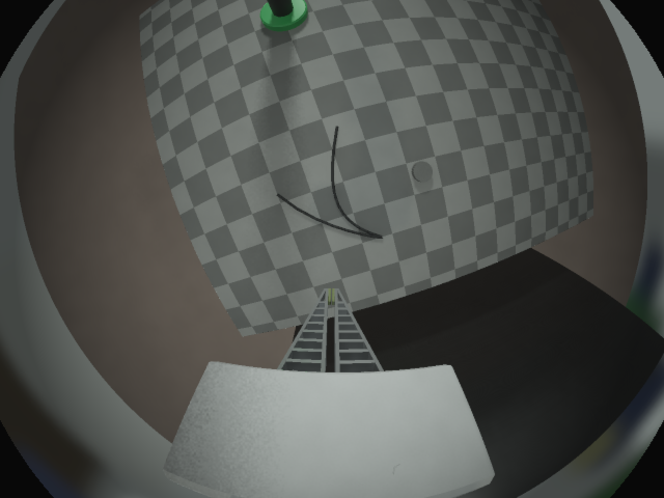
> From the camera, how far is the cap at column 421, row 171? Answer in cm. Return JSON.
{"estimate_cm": 37.1}
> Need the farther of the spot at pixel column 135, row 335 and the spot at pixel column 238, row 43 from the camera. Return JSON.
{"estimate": "spot at pixel column 135, row 335"}
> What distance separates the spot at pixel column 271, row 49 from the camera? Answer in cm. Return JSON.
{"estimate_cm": 30.5}
